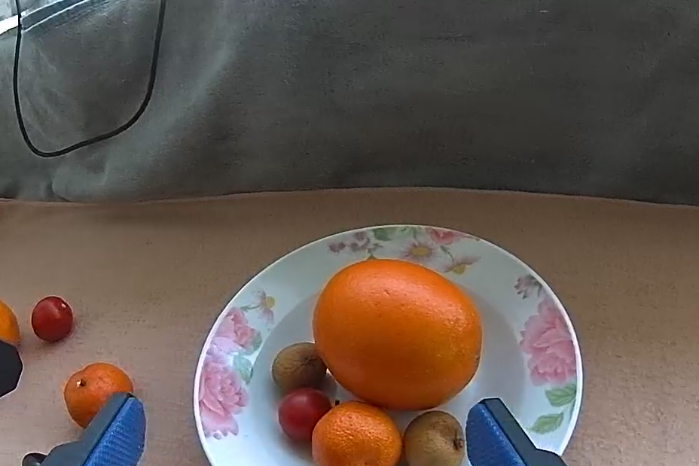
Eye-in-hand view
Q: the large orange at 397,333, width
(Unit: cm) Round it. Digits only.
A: 7
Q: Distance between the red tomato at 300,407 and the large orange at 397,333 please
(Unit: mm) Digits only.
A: 59
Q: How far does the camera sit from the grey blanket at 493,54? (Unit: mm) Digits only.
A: 220
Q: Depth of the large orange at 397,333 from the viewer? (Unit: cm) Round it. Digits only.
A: 17
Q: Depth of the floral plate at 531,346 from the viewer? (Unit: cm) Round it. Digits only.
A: 20
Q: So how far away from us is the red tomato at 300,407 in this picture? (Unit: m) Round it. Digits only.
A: 0.20
